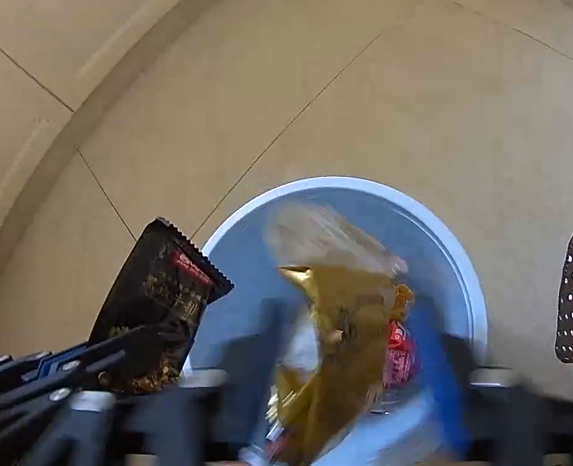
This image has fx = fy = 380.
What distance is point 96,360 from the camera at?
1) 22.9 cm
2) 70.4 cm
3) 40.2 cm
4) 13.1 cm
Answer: 4) 13.1 cm
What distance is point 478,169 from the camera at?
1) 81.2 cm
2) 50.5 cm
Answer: 2) 50.5 cm
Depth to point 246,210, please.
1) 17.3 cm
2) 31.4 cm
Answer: 2) 31.4 cm
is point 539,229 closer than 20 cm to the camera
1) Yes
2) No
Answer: 2) No
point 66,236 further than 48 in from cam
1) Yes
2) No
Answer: 2) No
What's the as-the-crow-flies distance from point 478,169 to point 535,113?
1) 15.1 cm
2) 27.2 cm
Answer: 1) 15.1 cm
